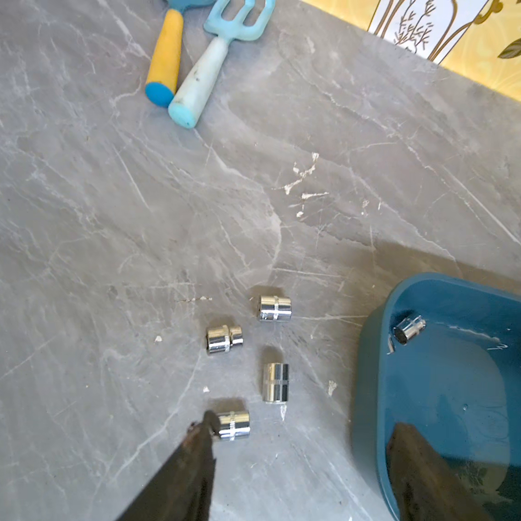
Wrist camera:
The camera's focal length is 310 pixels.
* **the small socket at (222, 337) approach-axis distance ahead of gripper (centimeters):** 11
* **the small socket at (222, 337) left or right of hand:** left
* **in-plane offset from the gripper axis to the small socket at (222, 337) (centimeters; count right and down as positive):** [-6, 5]
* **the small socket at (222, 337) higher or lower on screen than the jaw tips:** higher
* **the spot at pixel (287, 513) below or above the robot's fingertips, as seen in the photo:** below
